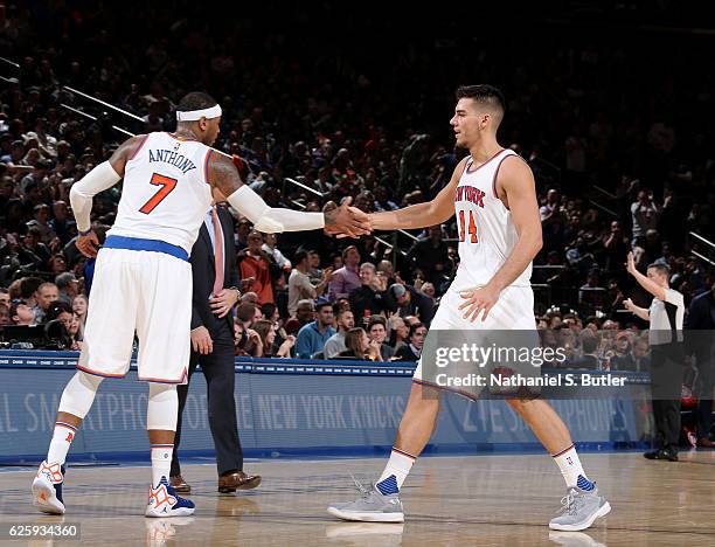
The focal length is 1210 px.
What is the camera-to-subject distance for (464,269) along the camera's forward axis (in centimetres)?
713

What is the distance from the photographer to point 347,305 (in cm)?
1421

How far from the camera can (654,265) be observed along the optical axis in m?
14.1

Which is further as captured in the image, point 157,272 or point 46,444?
point 46,444

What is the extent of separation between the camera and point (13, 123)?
1711cm

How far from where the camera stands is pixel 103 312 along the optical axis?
22.1ft

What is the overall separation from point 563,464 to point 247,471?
13.8 ft

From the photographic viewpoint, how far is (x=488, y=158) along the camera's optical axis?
23.8ft

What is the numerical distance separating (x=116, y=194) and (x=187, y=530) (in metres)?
10.9

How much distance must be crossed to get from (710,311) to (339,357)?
17.0ft

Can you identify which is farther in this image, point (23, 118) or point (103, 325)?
point (23, 118)

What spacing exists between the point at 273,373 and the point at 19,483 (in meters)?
4.32

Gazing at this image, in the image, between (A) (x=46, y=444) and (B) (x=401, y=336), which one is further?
(B) (x=401, y=336)

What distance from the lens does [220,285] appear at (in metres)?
8.47

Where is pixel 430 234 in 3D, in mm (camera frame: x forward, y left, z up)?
(18375, -1104, 592)

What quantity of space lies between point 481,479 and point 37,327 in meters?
4.39

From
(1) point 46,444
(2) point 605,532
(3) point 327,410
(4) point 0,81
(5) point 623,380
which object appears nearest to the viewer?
(2) point 605,532

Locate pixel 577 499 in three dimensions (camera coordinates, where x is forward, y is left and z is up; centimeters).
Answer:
(683, -124, -127)

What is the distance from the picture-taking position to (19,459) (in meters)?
10.6

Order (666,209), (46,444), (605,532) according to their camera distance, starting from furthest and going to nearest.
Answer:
1. (666,209)
2. (46,444)
3. (605,532)

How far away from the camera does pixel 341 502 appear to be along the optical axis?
26.6 ft

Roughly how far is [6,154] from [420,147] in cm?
761

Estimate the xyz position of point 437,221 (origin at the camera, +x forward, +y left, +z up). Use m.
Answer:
(7.60, -0.50, 0.33)
